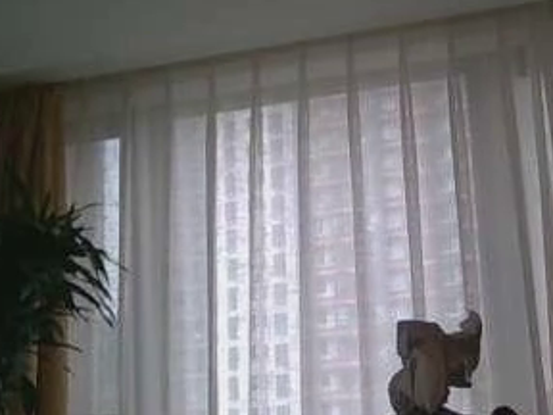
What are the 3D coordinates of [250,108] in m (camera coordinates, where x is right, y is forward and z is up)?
(-0.087, 2.949, 0.374)

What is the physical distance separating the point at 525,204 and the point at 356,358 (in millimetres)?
781

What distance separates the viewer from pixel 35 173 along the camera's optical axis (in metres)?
3.06

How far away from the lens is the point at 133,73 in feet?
10.35

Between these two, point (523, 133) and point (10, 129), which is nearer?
point (523, 133)

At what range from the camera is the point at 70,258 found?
2441 mm

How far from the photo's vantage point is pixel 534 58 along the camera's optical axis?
2.58 meters

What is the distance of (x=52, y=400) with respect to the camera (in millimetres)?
2858

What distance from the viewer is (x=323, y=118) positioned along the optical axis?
9.266ft

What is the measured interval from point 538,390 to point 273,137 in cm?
133.2

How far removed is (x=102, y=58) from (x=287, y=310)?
114.3 centimetres

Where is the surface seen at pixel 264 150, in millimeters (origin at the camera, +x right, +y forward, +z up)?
(-37, 2883, 210)

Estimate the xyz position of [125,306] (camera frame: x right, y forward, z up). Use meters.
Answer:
(-0.560, 2.960, -0.380)

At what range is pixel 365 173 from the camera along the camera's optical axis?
2709 mm

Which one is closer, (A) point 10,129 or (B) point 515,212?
(B) point 515,212

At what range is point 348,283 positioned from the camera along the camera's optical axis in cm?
262.9

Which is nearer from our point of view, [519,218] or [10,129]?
[519,218]

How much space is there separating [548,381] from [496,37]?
122.7cm

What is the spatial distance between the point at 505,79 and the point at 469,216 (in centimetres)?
50.9

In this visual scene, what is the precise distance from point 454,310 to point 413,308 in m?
0.13

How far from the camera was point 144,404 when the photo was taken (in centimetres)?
282.7
